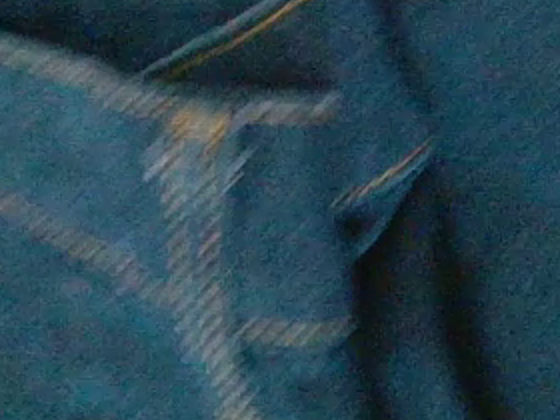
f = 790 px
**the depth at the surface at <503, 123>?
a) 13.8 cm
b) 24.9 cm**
a) 13.8 cm

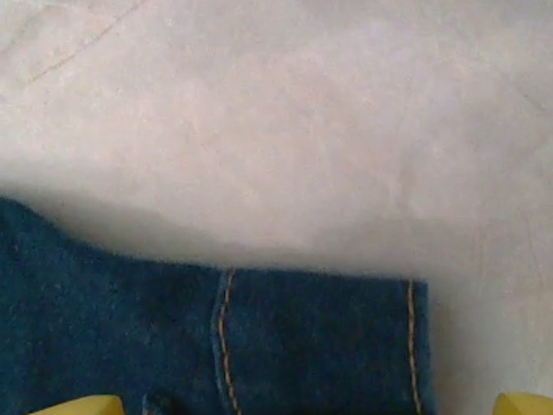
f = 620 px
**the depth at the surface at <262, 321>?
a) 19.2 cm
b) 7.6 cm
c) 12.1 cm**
c) 12.1 cm

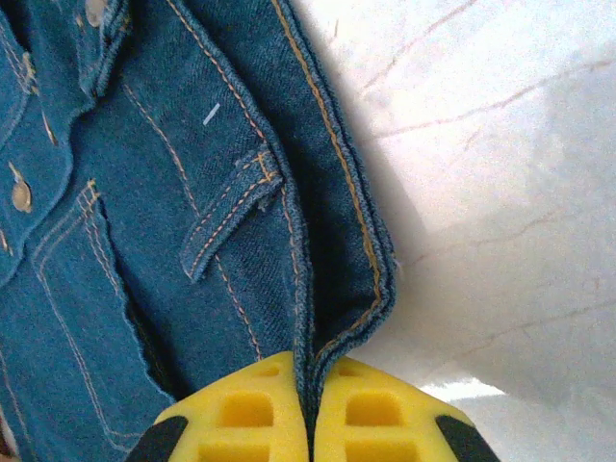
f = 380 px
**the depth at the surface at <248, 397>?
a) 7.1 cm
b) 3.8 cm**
a) 7.1 cm

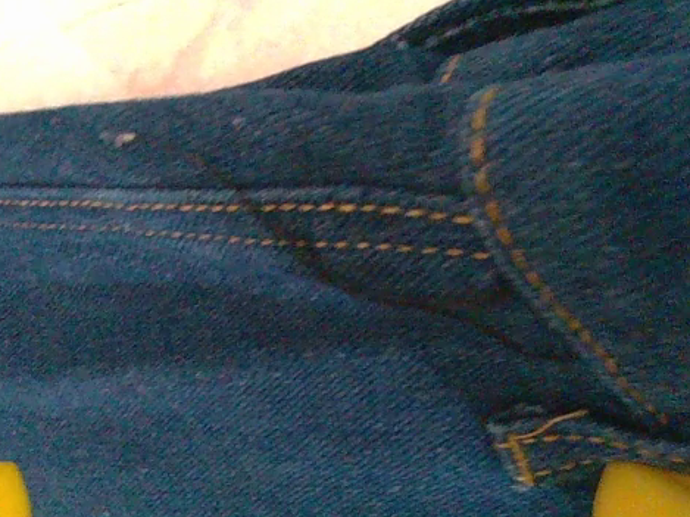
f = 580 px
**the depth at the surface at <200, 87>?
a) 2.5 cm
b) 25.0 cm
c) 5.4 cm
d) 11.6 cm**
d) 11.6 cm

